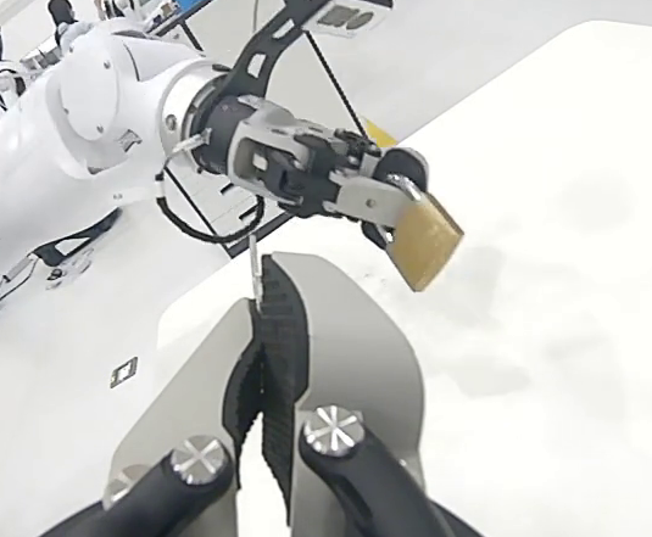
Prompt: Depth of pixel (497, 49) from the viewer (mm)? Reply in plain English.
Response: Measured from the camera, pixel (497, 49) is 2661mm away.

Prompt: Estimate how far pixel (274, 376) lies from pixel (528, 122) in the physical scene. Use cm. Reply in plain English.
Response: Pixel (528, 122) and pixel (274, 376) are 53.1cm apart.

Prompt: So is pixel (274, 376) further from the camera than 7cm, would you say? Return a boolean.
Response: True

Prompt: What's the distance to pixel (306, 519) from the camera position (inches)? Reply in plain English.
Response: In this image, the depth of pixel (306, 519) is roughly 3.4in.

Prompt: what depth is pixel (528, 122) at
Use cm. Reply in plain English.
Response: From where the picture was taken, pixel (528, 122) is about 57.8cm away.

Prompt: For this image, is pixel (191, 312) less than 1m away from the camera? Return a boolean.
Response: True

